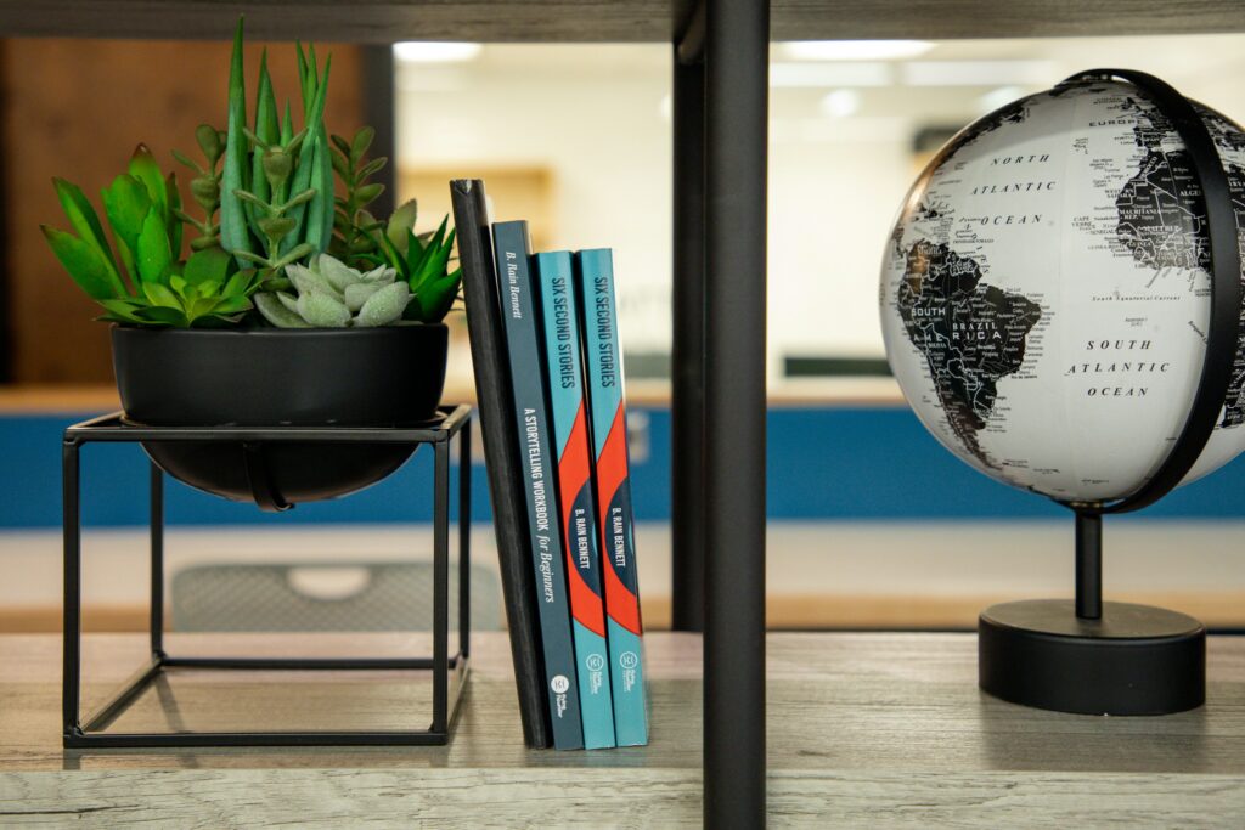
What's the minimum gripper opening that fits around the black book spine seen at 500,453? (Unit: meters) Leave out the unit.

0.014

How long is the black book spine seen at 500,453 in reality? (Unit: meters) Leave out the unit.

0.260

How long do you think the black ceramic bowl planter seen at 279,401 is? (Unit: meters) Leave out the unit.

0.146

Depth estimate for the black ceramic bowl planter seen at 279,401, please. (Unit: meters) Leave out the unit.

0.852

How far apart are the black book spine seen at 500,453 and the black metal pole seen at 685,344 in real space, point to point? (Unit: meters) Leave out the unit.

0.249

